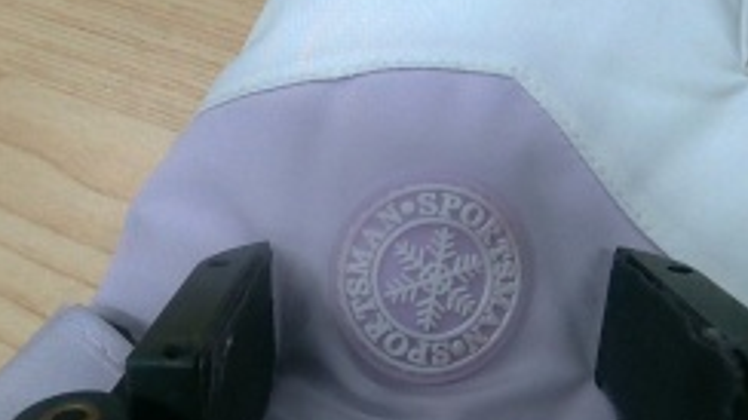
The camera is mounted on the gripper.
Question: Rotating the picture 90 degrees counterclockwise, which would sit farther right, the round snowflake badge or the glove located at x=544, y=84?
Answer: the round snowflake badge

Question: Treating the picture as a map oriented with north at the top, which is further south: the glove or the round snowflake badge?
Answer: the round snowflake badge

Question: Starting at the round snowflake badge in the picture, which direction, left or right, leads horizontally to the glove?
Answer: right

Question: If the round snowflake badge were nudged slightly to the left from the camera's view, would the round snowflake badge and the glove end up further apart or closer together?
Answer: further apart

